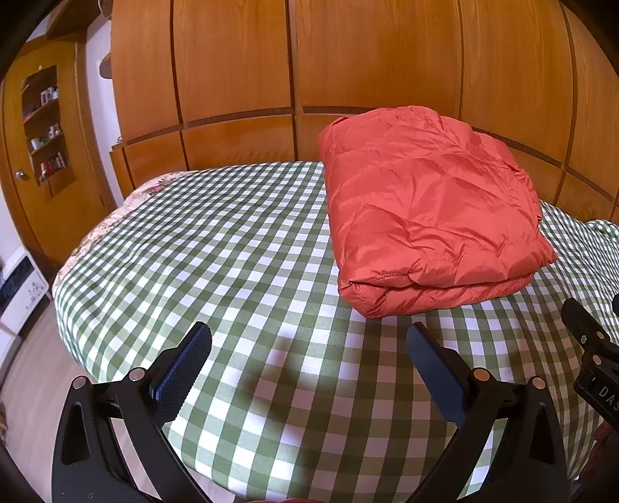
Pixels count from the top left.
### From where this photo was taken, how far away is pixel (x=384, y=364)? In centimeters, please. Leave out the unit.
17

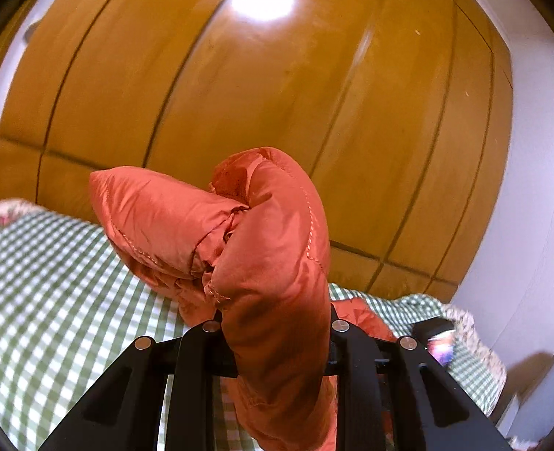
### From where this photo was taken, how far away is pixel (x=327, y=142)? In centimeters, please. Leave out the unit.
55

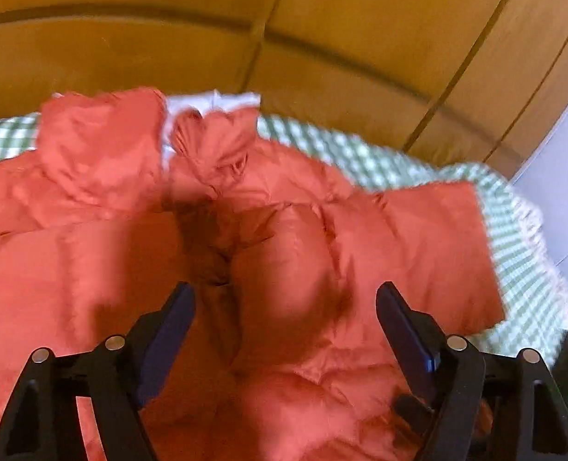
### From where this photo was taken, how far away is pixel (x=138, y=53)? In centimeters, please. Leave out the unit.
27

